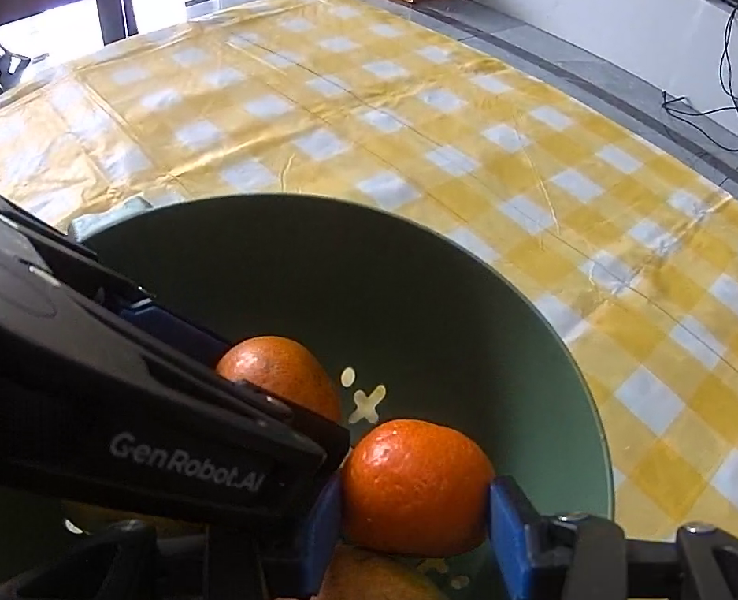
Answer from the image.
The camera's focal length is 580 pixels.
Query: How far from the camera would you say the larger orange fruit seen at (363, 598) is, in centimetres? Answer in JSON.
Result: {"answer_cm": 12.4}
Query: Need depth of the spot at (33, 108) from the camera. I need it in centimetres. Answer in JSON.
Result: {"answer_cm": 41.0}
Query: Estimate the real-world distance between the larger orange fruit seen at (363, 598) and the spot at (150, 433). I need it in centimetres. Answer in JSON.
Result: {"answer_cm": 7.6}
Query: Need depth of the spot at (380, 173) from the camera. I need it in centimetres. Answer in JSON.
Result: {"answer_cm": 35.4}
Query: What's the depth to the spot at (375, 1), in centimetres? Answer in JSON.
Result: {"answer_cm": 167.0}
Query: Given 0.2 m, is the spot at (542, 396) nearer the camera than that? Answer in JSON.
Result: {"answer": true}
